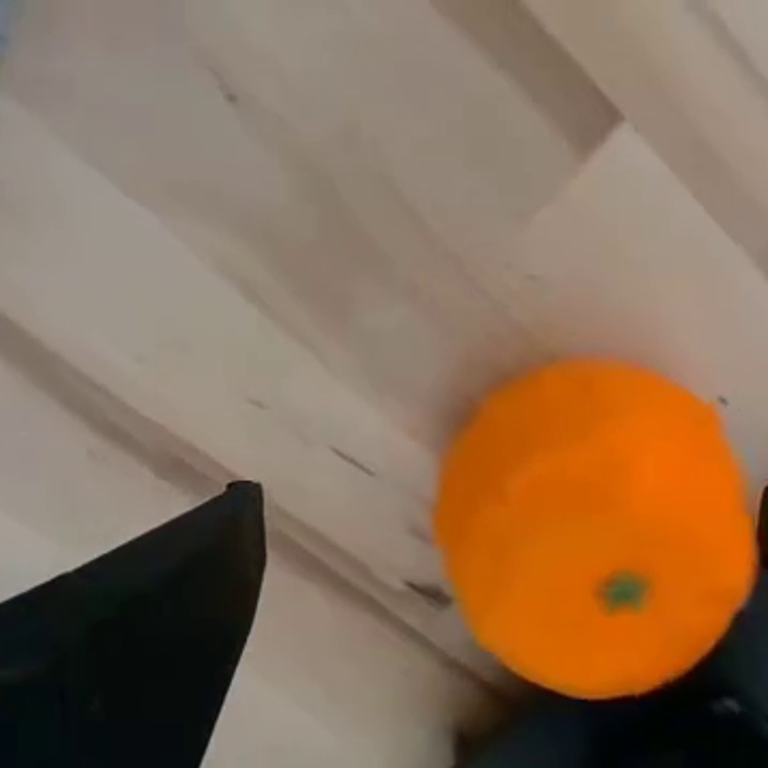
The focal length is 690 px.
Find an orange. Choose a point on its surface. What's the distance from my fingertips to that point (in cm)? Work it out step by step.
Where the fingertips would meet: pixel (526, 508), depth ≈ 10.9 cm
Orange: pixel (595, 526), depth ≈ 13.9 cm
Ahead = object depth - fingertip depth = 13.9 - 10.9 = 3.0 cm
Right of the fingertips ≈ 1.7 cm
Down from the fingertips ≈ 0.9 cm
Total distance = √(ahead² + right² + down²) = √(3.0² + 1.7² + 0.9²) = 3.6 cm
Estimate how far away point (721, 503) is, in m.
0.145
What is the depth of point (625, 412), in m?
0.149
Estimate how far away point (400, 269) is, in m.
0.169
